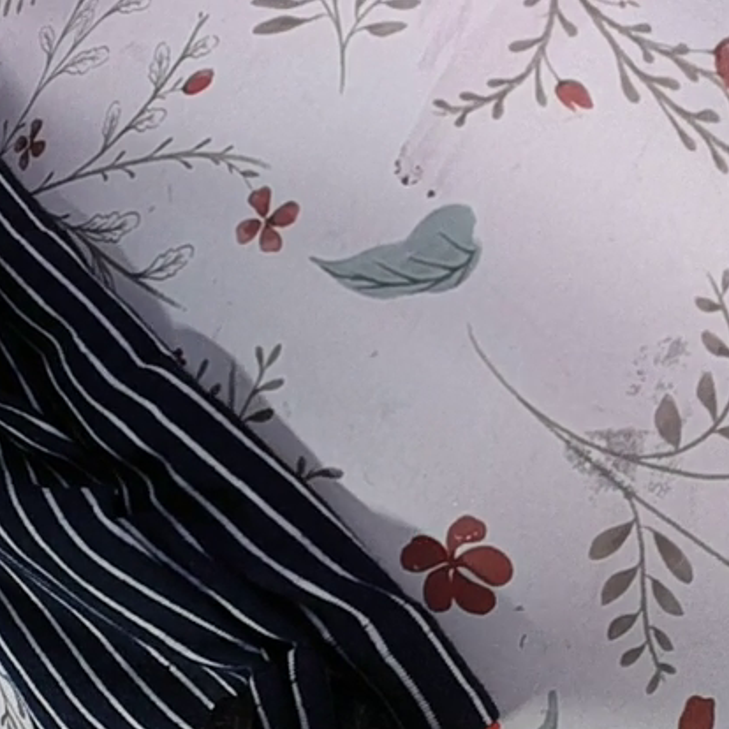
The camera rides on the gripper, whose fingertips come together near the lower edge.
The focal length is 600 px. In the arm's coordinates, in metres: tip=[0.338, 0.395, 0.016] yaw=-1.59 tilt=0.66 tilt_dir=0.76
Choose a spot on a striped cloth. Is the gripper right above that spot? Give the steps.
Striped cloth: pixel (113, 502)
Spot straight below the gripper: (298, 716)
Offset right in the picture: about -0.042 m
Offset up in the picture: about 0.035 m
Picture right, in the arm's axes = (cos(yaw), sin(yaw)) = (cos(-1.59), sin(-1.59)) = (-0.019, -1.000)
Picture up, in the arm's axes = (-sin(yaw), cos(yaw)) = (1.000, -0.019)
Move = offset right * picture right + offset up * picture up = -0.042 * (-0.019, -1.000) + 0.035 * (1.000, -0.019) = (0.036, 0.041) m
New position = tip + move = (0.338, 0.395) + (0.036, 0.041) = (0.374, 0.436) m
Distance to move = sqrt(0.036^2 + 0.041^2) = 0.055 m
Lined up (within 0.02 m)? 0.055 >= 0.02, so no
